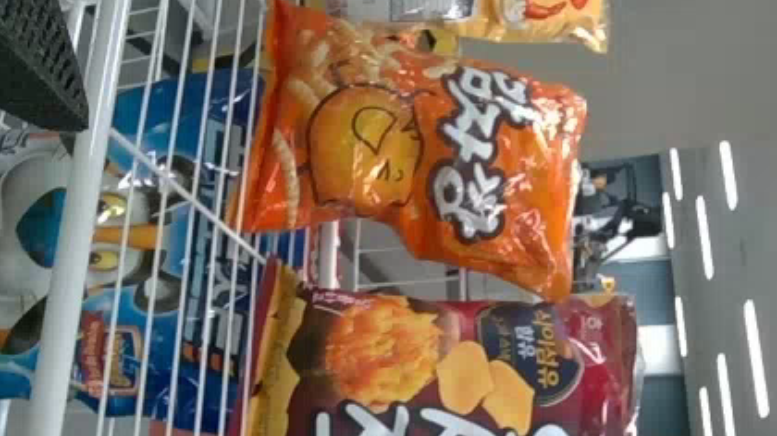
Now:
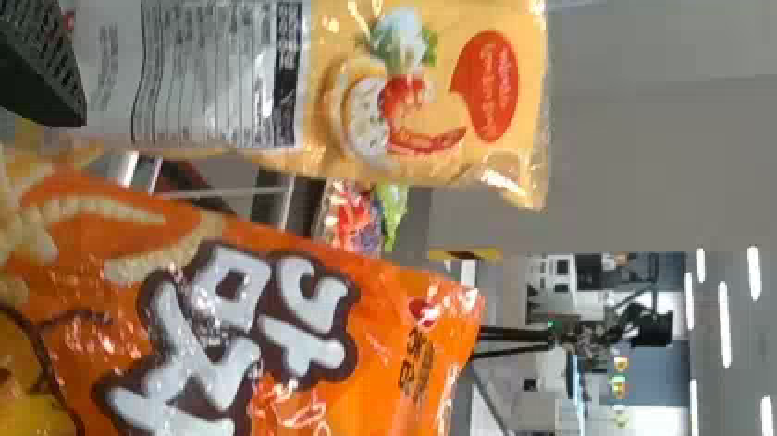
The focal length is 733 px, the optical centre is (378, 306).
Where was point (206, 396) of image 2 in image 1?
[480, 130]
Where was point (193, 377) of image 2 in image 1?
[474, 121]
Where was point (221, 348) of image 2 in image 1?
[483, 108]
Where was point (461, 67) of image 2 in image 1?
out of view
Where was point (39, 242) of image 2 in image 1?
[391, 62]
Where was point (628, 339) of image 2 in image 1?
[623, 232]
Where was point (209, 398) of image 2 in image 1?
[482, 131]
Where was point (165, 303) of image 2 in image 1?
[454, 88]
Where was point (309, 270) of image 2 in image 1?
[506, 77]
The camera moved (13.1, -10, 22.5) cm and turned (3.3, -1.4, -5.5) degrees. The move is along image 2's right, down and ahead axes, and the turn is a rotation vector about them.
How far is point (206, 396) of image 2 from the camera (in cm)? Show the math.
Same point in image 1: (480, 130)
Lens distortion: small
Without the rotation = (480, 130) rotated by (-3.3, 1.4, 5.5) degrees = (511, 185)
Shift in x = 511 − 206 = 305 px
Pixels from centre = 511 − 378 = 133 px
Depth = (focal length × move right − pixels from centre × move ahead) / shift = (733 × 13.1 − 133 × 22.5) / 305 = (9602.3 − 2992.5) / 305 = 6609.8 / 305 = 21.7 cm
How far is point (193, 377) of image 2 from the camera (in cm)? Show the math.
Same point in image 1: (474, 121)
Lens distortion: small
Without the rotation = (474, 121) rotated by (-3.3, 1.4, 5.5) degrees = (506, 175)
Shift in x = 506 − 193 = 313 px
Pixels from centre = 506 − 378 = 128 px
Depth = (focal length × move right − pixels from centre × move ahead) / shift = (733 × 13.1 − 128 × 22.5) / 313 = (9602.3 − 2880) / 313 = 6722.3 / 313 = 21.5 cm
